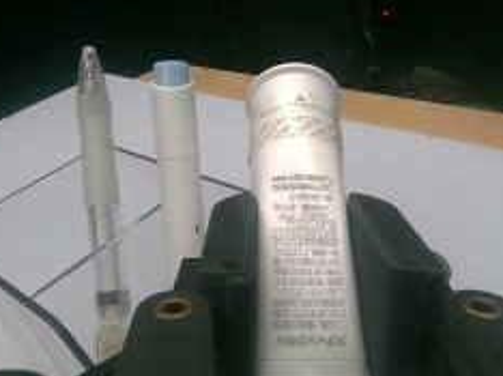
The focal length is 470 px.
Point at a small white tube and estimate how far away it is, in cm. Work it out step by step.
Position in the image: (173, 84)
Edges: (159, 173), (198, 170)
Size in pixels = √((198 - 159)² + (173 - 170)²) = 39 px
Real size ≈ 1.2 cm
Depth = focal length · real size / size in pixels = 470 · 1.2 / 39 = 14.5 cm
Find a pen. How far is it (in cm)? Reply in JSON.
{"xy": [95, 108], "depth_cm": 15.9}
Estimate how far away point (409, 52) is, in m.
1.90
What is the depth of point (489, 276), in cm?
23.1
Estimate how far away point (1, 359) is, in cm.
22.6
